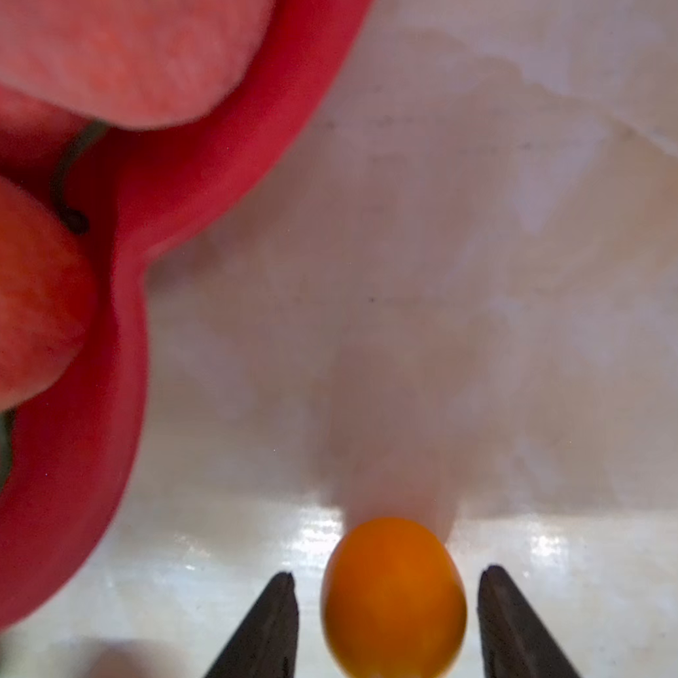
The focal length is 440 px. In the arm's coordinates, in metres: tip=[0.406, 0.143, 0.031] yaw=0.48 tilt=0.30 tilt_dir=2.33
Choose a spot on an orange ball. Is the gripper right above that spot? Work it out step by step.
Orange ball: at (393, 594)
Where the gripper would land: (383, 593)
Error right in the picture: about 0.003 m
Error up in the picture: about 0.004 m
Picture right, in the arm's axes = (cos(yaw), sin(yaw)) = (cos(0.48), sin(0.48)) = (0.887, 0.462)
Picture up, in the arm's axes = (-sin(yaw), cos(yaw)) = (-0.462, 0.887)
Move = error right * picture right + error up * picture up = 0.003 * (0.887, 0.462) + 0.004 * (-0.462, 0.887) = (0.001, 0.005) m
Goal = tip + move = (0.406, 0.143) + (0.001, 0.005) = (0.407, 0.148) m
Length of the move = sqrt(0.001^2 + 0.005^2) = 0.005 m
Lined up (within 0.02 m)? 0.005 < 0.02, so yes
